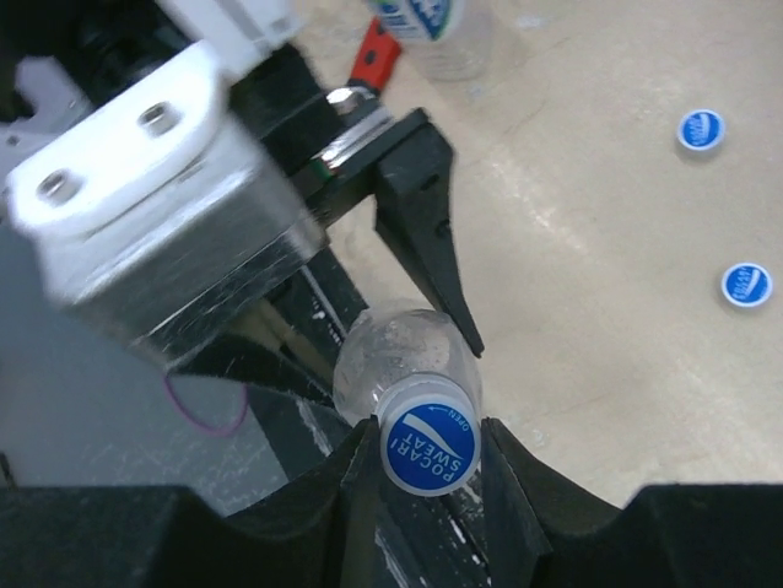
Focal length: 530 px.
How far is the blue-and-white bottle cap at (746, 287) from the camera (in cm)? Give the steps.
Actual size ≈ 2.8 cm
Edge pixels: (746, 263), (746, 307)
Size in pixels = 307 − 263 = 44 px
Distance = focal length × actual size ÷ size in pixels = 530 × 2.8 ÷ 44 = 33.7 cm
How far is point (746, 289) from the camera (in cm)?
33.9
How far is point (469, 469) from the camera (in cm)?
15.0
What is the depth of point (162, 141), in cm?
8.8
